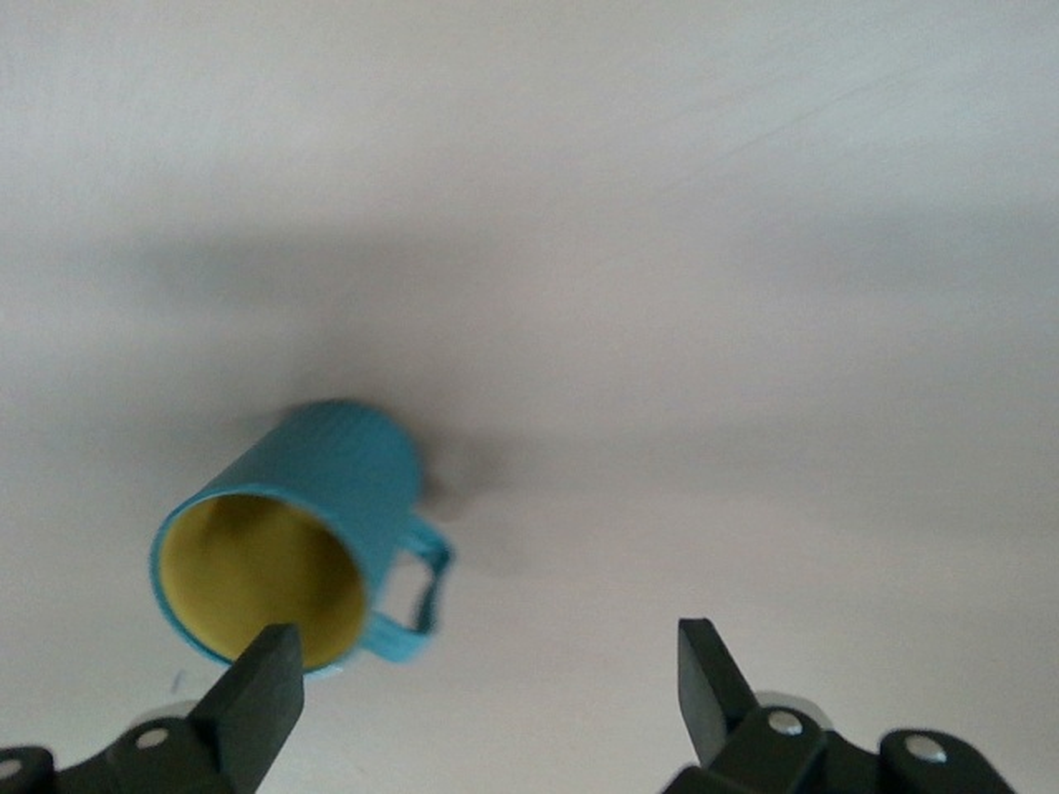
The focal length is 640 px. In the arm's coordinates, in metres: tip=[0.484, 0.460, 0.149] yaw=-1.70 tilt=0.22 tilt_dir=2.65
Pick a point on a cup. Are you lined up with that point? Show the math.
Cup: pixel (292, 536)
Where the gripper would land: (530, 431)
Gap right in the picture ~ -0.101 m
Gap up in the picture ~ -0.034 m
Picture right, in the arm's axes = (cos(yaw), sin(yaw)) = (cos(-1.70), sin(-1.70)) = (-0.129, -0.992)
Picture up, in the arm's axes = (-sin(yaw), cos(yaw)) = (0.992, -0.129)
Move = gap right * picture right + gap up * picture up = -0.101 * (-0.129, -0.992) + (-0.034) * (0.992, -0.129) = (-0.021, 0.105) m
Goal = tip + move = (0.484, 0.460) + (-0.021, 0.105) = (0.463, 0.565) m
Length of the move = sqrt((-0.021)**2 + 0.105**2) = 0.107 m
Lined up (within 0.02 m)? 0.107 >= 0.02, so no
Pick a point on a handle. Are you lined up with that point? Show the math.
Handle: pixel (391, 640)
Where the gripper would land: (530, 431)
Gap right in the picture ~ -0.057 m
Gap up in the picture ~ -0.077 m
Picture right, in the arm's axes = (cos(yaw), sin(yaw)) = (cos(-1.70), sin(-1.70)) = (-0.129, -0.992)
Picture up, in the arm's axes = (-sin(yaw), cos(yaw)) = (0.992, -0.129)
Move = gap right * picture right + gap up * picture up = -0.057 * (-0.129, -0.992) + (-0.077) * (0.992, -0.129) = (-0.069, 0.066) m
Goal = tip + move = (0.484, 0.460) + (-0.069, 0.066) = (0.415, 0.526) m
Length of the move = sqrt((-0.069)**2 + 0.066**2) = 0.095 m
Lined up (within 0.02 m)? 0.095 >= 0.02, so no
